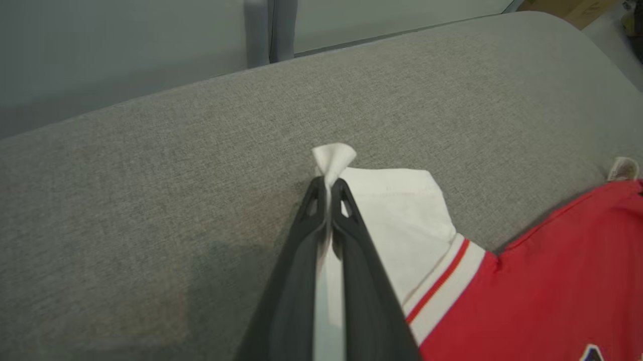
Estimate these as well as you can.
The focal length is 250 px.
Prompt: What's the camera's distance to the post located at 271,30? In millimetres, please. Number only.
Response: 421

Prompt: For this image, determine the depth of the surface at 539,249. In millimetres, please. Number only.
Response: 145

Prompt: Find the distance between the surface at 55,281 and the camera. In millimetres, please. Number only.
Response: 101

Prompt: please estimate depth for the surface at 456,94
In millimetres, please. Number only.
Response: 195

